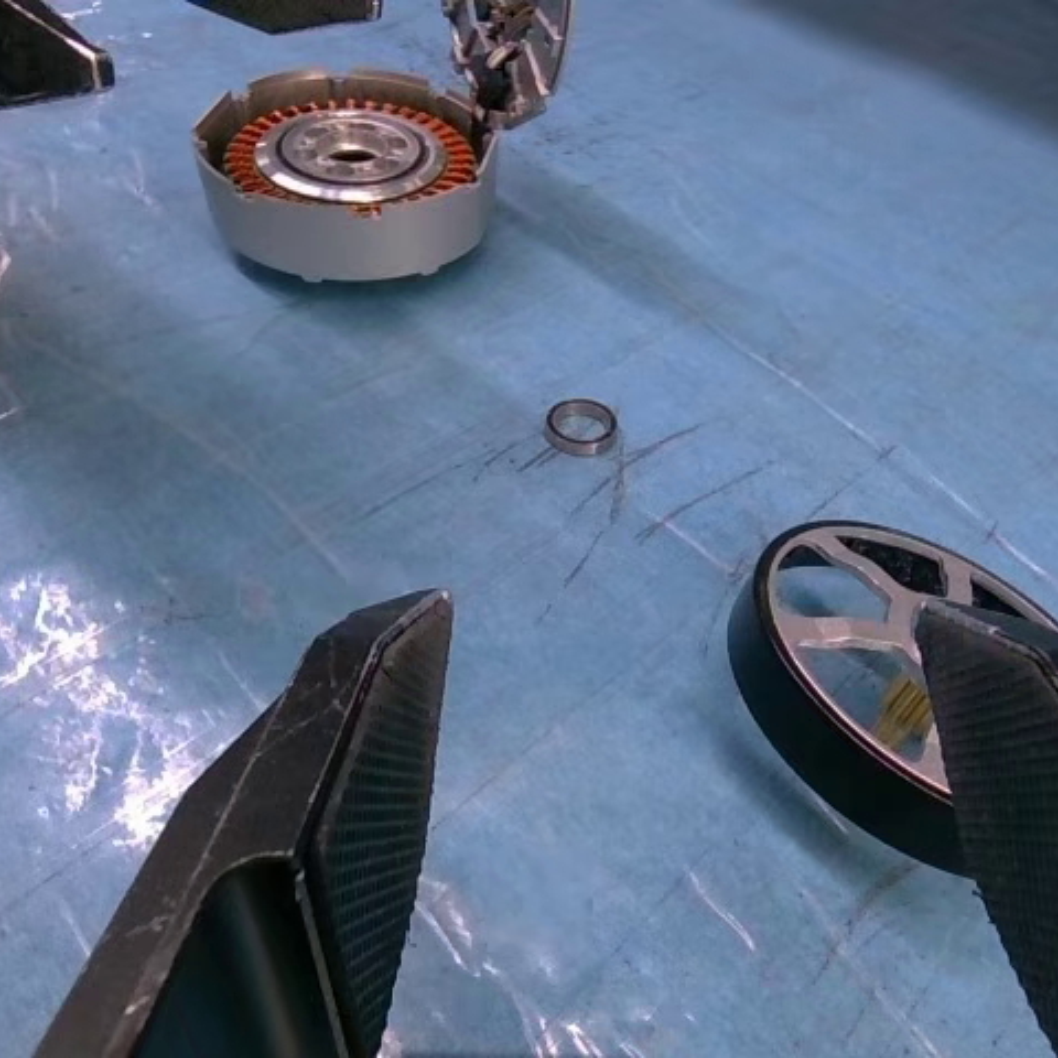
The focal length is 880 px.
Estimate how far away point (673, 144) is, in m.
0.371
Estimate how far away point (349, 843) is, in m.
0.068
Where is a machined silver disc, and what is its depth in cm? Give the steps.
Position in the image: (331, 155)
Endpoints: (256, 157), (446, 157)
Apparent span = 446 - 256 = 190 px
Real span ≈ 5.9 cm
Depth = focal length · real span / apparent span = 880 · 5.9 / 190 = 27.3 cm
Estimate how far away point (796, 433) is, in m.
0.252
